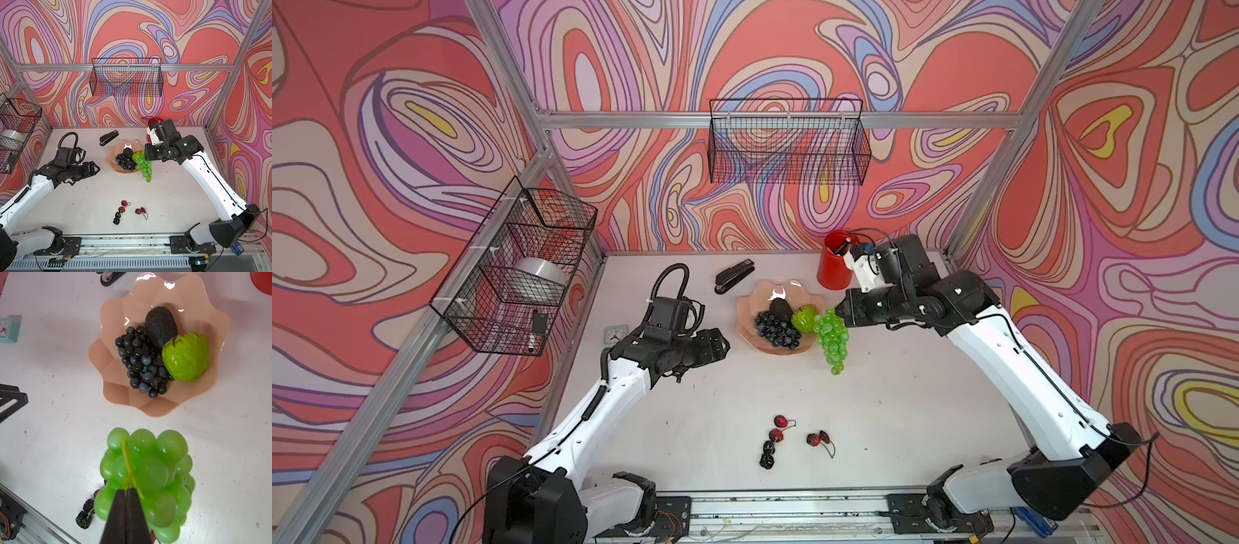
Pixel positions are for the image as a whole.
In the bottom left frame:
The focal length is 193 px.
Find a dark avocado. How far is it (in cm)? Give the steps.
Position in the image: (160, 325)
Opposite edges: (148, 336), (173, 317)
Span in pixels = √((173 - 148)² + (336 - 317)²) = 31 px
True span ≈ 5.4 cm
Depth = focal length · true span / span in pixels = 193 · 5.4 / 31 = 33.6 cm
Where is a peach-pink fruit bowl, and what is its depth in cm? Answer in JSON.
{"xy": [121, 394], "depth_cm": 36.7}
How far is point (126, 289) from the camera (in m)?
0.454
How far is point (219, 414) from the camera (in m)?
0.345
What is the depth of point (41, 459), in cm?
47.2
